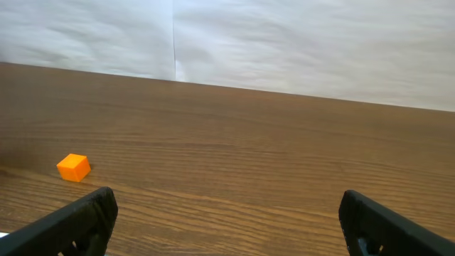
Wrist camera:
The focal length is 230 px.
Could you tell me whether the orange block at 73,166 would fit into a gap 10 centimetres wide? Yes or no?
Yes

